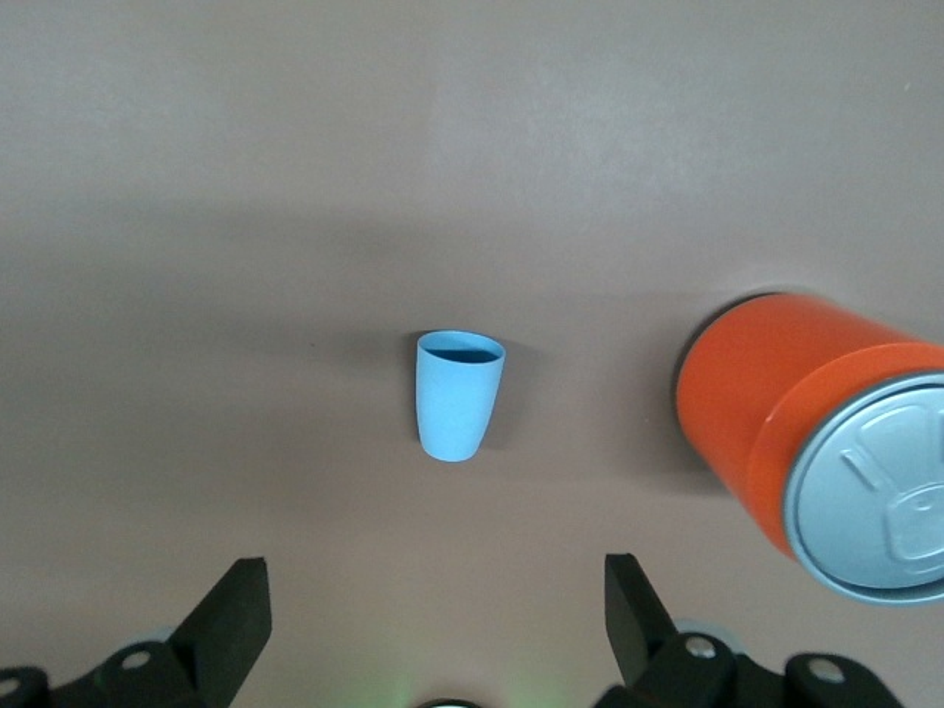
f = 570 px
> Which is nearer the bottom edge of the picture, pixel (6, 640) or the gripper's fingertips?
pixel (6, 640)
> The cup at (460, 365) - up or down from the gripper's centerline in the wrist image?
up
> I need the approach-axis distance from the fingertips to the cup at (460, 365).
approx. 12.5 inches
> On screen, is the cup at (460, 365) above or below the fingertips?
above
